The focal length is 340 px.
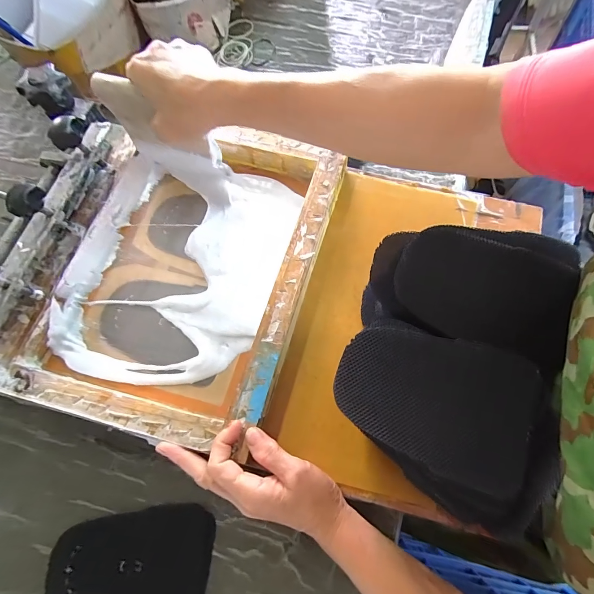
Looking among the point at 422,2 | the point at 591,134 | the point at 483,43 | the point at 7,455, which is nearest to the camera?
the point at 591,134

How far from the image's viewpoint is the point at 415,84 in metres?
0.268

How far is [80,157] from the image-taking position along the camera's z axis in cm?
40.2

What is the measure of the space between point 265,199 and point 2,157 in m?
0.429

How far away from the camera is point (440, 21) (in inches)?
23.56

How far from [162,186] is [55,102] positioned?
122mm

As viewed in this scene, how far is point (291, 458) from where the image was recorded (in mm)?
280

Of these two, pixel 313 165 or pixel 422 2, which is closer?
pixel 313 165

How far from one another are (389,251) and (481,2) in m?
0.540

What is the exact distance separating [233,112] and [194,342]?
0.216 meters

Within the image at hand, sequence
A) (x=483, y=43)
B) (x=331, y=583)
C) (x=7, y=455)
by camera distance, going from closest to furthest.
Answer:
(x=331, y=583) < (x=7, y=455) < (x=483, y=43)

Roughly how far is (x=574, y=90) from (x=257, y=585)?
458mm

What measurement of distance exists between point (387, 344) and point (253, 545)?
0.805ft

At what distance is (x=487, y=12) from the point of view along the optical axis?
0.593 meters

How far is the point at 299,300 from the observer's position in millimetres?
350

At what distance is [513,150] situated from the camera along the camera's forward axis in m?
0.243

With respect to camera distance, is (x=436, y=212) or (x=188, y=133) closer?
(x=188, y=133)

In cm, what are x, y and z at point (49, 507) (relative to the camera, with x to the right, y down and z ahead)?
(-25.6, 22.4, 36.6)

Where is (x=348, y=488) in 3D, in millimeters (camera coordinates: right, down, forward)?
(49, 180, 298)

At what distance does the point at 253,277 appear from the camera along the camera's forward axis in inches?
14.97

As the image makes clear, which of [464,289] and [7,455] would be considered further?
[7,455]

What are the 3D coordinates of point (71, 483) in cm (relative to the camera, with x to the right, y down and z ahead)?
(-23.9, 20.3, 37.5)

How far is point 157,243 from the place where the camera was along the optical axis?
42.2 cm
